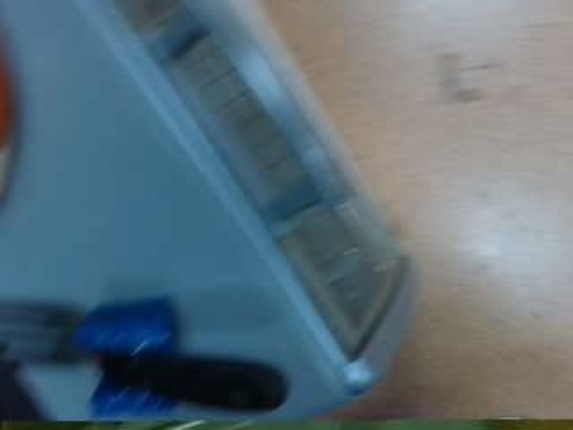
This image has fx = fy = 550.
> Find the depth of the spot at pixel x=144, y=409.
about 27.0 centimeters
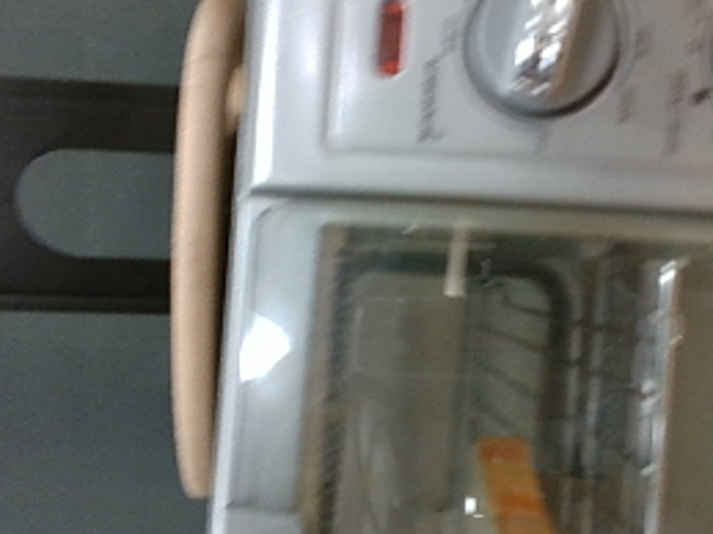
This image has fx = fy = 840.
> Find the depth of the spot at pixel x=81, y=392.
about 55.4 centimeters
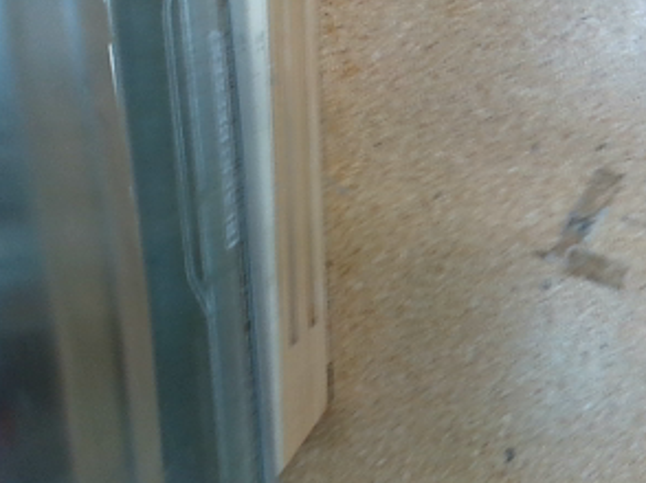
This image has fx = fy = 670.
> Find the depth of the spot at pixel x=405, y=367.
about 30.3 centimeters
